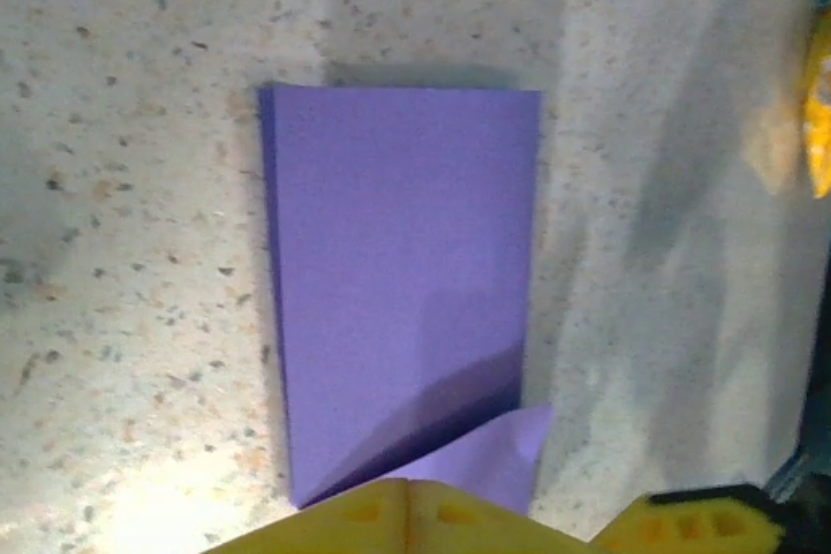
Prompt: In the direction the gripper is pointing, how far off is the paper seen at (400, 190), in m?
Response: 0.083 m

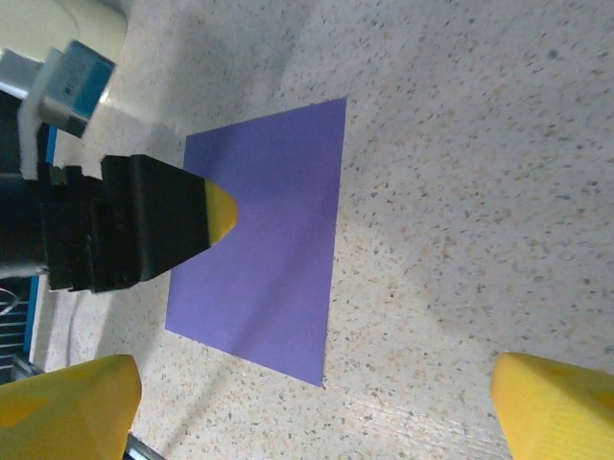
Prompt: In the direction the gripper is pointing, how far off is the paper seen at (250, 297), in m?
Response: 0.168 m

